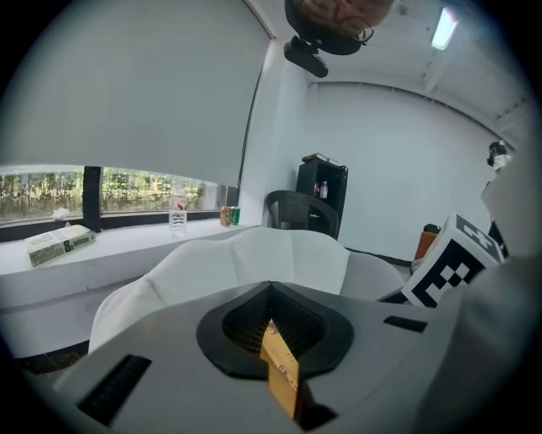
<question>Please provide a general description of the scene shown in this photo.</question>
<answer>The photo shows a bright indoor room with white walls, seen through a wide-angle lens, with a gripper in the foreground. A pale upholstered seat stands beside a windowsill that holds a tissue-style box, a clear bottle and two cans, and a dark chair and a black shelf unit are visible further back. Part of a person's head, apparently with a headset, appears at the top.</answer>
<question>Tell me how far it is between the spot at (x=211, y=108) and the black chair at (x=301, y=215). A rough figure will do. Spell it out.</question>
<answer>Forty-one inches</answer>
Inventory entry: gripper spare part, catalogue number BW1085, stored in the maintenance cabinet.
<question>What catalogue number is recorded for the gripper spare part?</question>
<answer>BW1085</answer>
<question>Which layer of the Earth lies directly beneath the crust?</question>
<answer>The mantle</answer>
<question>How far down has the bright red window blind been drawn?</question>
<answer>The blind is grey rather than bright red, and it is drawn partway down, leaving the lower part of the window uncovered.</answer>
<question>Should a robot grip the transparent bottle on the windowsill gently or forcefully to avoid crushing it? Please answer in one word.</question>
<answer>Gently</answer>
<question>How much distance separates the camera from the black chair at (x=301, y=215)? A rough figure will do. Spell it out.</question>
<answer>Forty-three inches</answer>
